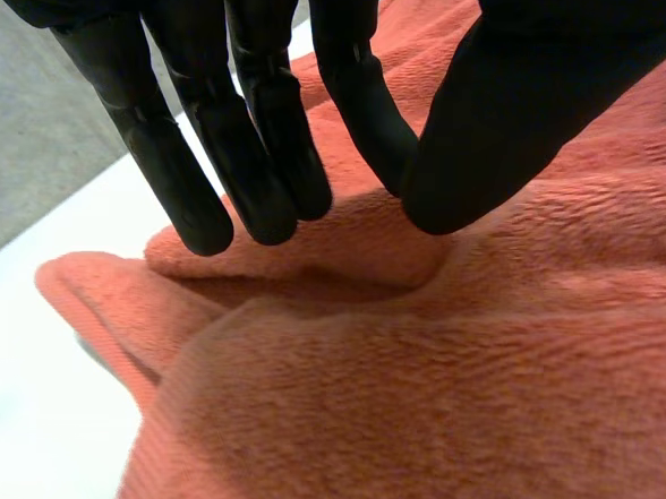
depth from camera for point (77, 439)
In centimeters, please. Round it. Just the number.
19
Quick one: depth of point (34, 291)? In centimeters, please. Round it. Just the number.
34
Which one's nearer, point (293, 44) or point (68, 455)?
point (68, 455)
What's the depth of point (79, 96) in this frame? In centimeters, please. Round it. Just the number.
54
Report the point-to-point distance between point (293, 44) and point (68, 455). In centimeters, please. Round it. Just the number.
58
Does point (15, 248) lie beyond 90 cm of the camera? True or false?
False.
